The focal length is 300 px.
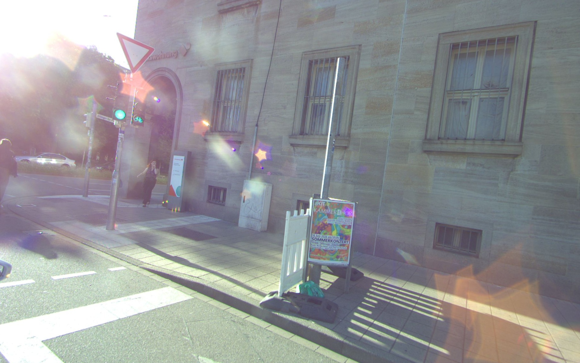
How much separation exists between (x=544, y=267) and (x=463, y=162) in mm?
2222

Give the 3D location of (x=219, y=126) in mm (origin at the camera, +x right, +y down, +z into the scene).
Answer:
(-2383, -2023, 9912)

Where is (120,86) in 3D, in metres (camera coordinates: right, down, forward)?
(-3.64, -2.11, 6.36)

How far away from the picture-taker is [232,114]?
9.62m

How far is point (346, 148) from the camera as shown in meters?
7.18

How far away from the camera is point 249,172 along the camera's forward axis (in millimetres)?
8821

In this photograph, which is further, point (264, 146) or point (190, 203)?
point (190, 203)

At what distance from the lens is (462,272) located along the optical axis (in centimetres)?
583

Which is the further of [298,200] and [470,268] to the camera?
[298,200]

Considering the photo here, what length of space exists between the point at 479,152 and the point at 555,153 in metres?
1.16

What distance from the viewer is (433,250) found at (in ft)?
20.2

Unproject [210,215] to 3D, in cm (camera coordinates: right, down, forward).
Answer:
(-258, 80, 948)

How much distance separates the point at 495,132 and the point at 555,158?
102 cm

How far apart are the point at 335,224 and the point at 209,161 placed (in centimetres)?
655

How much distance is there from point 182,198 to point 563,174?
9424mm

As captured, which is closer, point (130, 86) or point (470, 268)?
point (470, 268)

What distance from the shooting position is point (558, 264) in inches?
203

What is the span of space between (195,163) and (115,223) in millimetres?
3584

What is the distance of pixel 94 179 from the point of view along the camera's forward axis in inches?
810

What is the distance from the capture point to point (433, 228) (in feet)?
20.3

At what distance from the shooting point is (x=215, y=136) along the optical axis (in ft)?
31.0

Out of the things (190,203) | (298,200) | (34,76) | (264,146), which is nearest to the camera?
(298,200)

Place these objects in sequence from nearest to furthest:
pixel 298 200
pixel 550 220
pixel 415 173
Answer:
pixel 550 220 < pixel 415 173 < pixel 298 200
